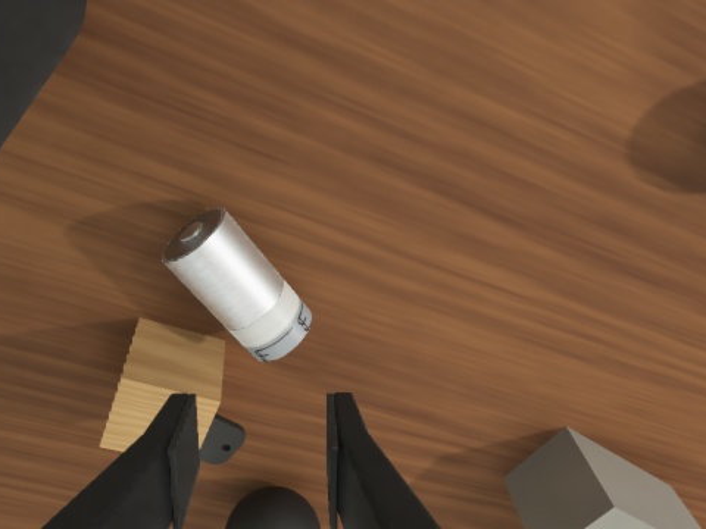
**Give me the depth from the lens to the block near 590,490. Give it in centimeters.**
25.0 cm

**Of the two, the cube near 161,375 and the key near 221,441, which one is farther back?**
The key

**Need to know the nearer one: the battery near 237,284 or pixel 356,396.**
The battery near 237,284

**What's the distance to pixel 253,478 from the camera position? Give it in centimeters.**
26.7 cm

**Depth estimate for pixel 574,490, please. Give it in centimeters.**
25.6 cm

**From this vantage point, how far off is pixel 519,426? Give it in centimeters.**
27.1 cm

